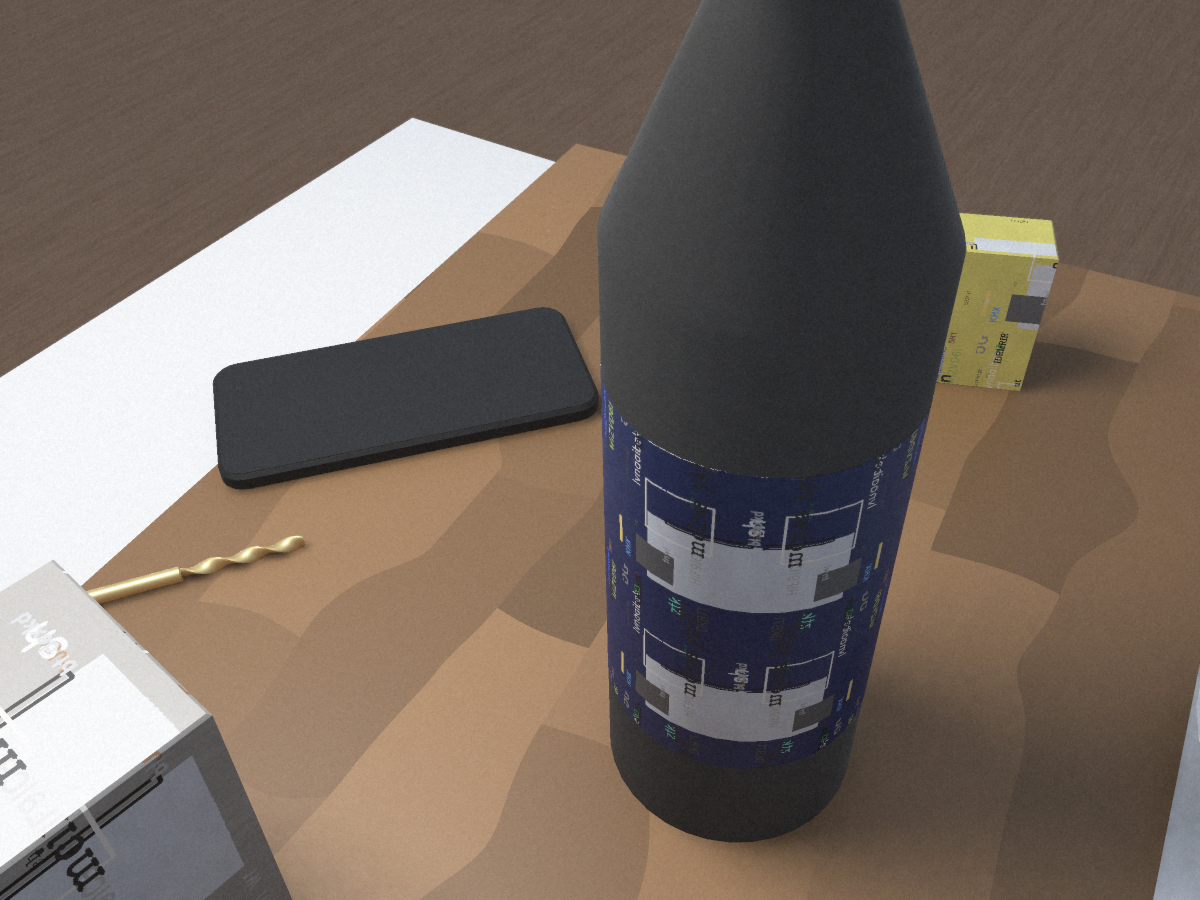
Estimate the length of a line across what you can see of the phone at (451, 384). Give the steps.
Real span ≈ 15.4 cm
Endpoints: (216, 431), (582, 358)
Span in the image = √((582 - 216)² + (431 - 358)²) = 373 px
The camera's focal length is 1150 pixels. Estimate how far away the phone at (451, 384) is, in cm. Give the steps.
Distance from the camera = focal length · real span / span in the image = 1150 · 15.4 / 373 = 47.5 cm
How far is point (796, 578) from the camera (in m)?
0.259
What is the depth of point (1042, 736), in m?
0.363
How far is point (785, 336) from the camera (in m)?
0.212
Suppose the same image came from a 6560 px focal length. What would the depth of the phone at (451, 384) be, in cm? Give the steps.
Distance from the camera = focal length · real span / span in the image = 6560 · 15.4 / 373 = 270.8 cm
